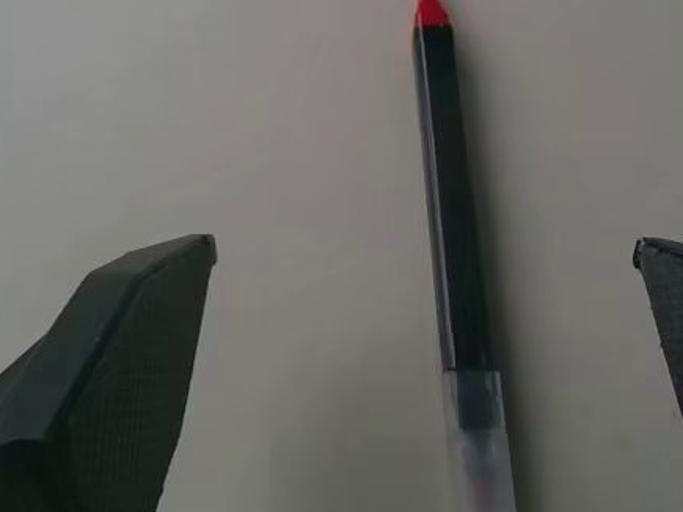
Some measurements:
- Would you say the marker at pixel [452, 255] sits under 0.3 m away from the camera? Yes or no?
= Yes.
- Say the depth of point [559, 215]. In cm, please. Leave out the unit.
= 13.5
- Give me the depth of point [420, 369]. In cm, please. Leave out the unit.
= 12.4
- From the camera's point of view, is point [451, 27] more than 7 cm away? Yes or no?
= Yes.
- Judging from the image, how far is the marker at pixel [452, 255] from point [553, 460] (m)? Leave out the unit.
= 0.043
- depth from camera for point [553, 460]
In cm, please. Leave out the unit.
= 11.6
